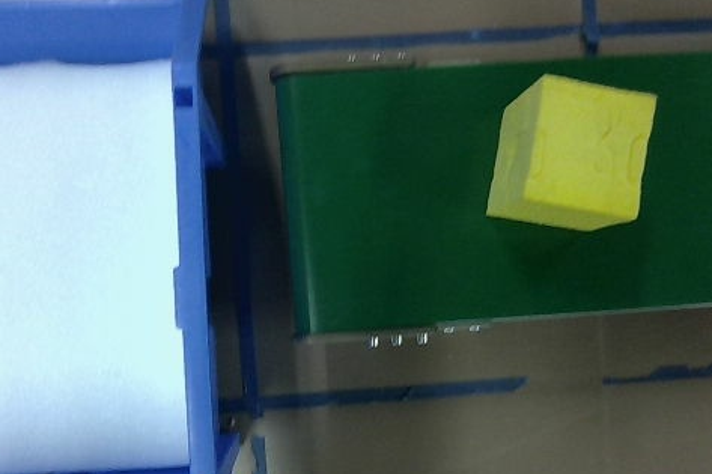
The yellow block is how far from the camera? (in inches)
14

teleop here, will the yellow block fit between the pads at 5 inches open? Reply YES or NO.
YES

